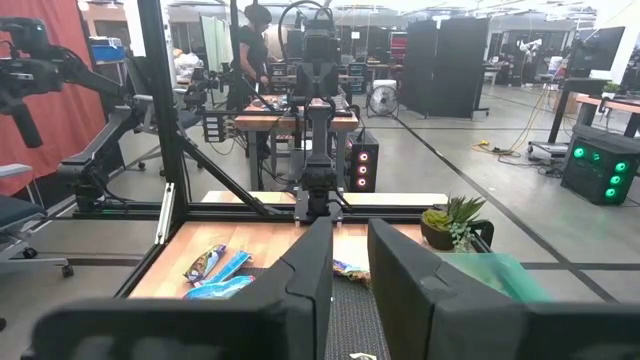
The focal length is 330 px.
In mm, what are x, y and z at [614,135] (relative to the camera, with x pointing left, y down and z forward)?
(-2785, -390, 3018)

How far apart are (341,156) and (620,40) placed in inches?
126.33

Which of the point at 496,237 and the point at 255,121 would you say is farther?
the point at 496,237

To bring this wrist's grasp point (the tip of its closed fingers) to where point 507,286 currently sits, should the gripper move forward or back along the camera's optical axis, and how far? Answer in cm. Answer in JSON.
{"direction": "forward", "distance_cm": 49.3}

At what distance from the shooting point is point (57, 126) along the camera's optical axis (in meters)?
2.471

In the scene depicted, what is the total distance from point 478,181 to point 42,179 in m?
3.809

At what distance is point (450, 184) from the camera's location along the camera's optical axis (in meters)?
3.204

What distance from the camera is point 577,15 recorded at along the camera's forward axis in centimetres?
456.7

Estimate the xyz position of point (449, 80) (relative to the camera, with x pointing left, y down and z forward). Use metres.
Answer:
(-2.149, -1.591, 5.310)

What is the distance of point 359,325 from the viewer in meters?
0.531

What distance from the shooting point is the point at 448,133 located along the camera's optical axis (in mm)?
4941

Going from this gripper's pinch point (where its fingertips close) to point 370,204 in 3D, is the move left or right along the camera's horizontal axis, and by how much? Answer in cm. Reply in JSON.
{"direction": "right", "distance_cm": 13.4}

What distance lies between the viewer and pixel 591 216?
8.687 feet

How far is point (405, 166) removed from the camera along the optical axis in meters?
3.662

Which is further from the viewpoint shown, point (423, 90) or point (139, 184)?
point (423, 90)

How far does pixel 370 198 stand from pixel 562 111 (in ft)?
12.998

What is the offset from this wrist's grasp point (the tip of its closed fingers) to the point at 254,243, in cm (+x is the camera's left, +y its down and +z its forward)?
(16.1, 13.6, 64.1)

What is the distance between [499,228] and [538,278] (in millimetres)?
573

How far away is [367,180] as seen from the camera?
9.472 ft

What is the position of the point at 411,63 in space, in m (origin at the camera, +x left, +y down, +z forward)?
(-1.574, -1.936, 5.499)

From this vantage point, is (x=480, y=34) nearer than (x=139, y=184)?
No

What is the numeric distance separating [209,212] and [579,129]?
377.2 centimetres

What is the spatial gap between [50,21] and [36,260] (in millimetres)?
1601

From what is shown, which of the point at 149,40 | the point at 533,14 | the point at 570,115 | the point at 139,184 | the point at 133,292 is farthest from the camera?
the point at 533,14

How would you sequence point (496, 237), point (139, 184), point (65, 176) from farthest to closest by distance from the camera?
point (139, 184) → point (496, 237) → point (65, 176)

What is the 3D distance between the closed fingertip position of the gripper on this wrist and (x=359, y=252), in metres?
0.637

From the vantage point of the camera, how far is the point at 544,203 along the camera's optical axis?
9.353ft
